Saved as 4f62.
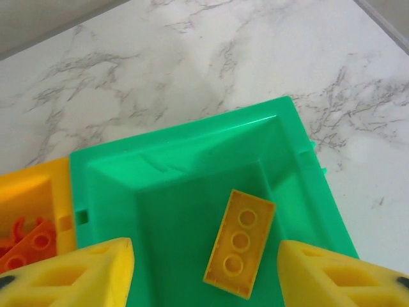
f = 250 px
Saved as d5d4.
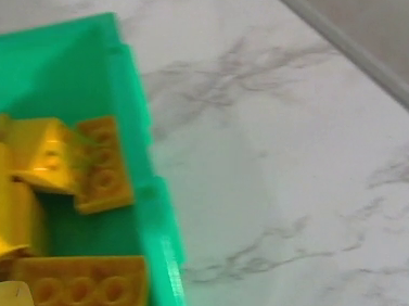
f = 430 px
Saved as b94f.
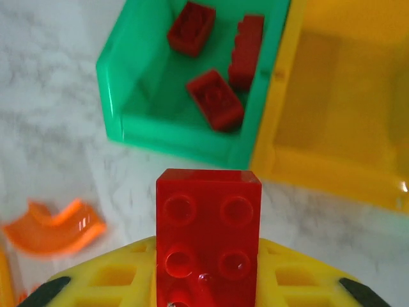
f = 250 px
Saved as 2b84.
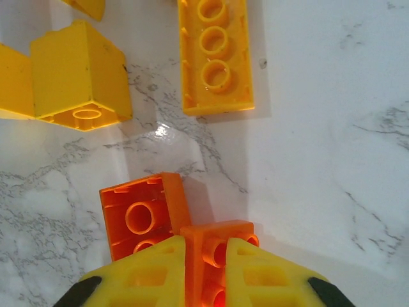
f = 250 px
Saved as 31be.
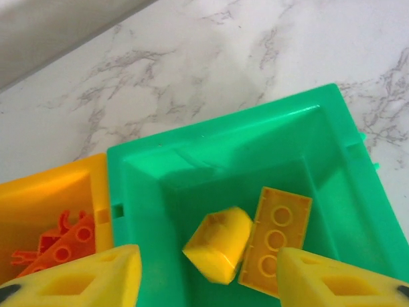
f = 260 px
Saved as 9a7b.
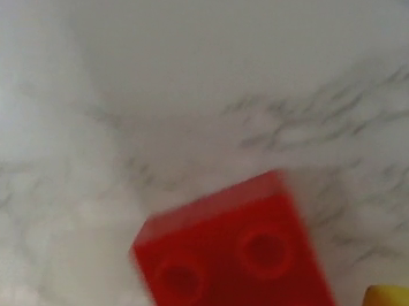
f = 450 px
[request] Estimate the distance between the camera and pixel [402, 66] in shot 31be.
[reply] 19.6 cm.
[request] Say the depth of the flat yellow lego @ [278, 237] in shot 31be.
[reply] 15.8 cm.
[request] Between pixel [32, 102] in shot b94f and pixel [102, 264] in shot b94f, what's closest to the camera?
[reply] Pixel [102, 264] in shot b94f.
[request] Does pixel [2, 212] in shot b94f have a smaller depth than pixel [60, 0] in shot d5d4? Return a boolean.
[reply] True
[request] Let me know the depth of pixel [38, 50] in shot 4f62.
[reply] 26.0 cm.
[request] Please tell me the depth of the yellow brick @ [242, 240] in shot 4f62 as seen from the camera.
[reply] 16.7 cm.
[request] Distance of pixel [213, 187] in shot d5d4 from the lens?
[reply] 25.7 cm.
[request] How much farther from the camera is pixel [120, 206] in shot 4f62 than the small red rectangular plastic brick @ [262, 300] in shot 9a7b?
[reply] 7.5 cm.
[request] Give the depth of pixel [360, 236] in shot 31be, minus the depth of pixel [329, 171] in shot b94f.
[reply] -5.7 cm.
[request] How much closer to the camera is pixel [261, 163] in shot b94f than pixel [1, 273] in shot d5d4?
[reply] 3.6 cm.
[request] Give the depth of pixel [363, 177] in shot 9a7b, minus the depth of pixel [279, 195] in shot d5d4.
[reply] -15.1 cm.
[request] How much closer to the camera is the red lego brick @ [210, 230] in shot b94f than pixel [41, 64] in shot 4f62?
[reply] 18.2 cm.
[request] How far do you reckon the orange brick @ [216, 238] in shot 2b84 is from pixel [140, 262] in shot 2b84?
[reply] 3.0 cm.
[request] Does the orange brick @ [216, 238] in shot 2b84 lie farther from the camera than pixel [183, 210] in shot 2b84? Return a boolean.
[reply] False
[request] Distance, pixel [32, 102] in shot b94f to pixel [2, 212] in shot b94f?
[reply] 11.4 cm.
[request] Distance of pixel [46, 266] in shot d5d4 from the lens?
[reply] 21.0 cm.
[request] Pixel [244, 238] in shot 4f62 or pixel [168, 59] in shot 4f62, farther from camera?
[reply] Pixel [168, 59] in shot 4f62.
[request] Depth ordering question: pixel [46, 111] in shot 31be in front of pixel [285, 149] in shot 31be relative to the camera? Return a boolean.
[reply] False
